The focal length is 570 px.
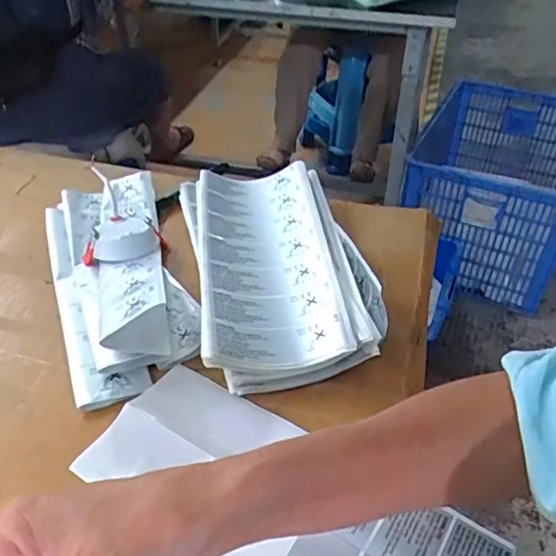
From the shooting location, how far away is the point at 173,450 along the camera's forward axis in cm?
42.5

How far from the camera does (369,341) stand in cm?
48.5

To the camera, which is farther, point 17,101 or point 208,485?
point 17,101

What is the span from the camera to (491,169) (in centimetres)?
235.1

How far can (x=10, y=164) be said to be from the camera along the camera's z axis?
78.6 cm

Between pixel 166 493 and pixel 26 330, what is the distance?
361 mm

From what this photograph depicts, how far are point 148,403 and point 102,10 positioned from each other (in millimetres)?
1155

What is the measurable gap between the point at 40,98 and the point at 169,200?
85.4cm

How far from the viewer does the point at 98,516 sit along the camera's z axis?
22.6 centimetres

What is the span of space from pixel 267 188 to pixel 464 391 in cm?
41.0

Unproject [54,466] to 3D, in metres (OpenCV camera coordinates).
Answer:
(-0.167, 0.141, 0.426)

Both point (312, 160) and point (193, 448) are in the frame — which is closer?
point (193, 448)

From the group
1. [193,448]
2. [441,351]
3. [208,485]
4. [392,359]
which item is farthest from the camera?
[441,351]

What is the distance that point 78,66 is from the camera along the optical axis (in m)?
1.37

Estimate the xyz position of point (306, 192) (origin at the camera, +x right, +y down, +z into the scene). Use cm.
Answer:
(3.3, -9.9, 65.4)

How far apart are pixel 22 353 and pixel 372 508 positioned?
1.184 feet

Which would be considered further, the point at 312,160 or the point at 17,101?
the point at 312,160

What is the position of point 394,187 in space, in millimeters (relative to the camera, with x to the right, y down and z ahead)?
(402, -311, 1962)

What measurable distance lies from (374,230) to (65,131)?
1050 mm

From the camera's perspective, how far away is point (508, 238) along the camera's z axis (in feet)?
5.37

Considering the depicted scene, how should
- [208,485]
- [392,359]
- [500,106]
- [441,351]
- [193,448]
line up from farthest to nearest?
1. [500,106]
2. [441,351]
3. [392,359]
4. [193,448]
5. [208,485]

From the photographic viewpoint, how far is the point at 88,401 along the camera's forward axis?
0.47 m

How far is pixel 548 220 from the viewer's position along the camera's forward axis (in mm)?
1528
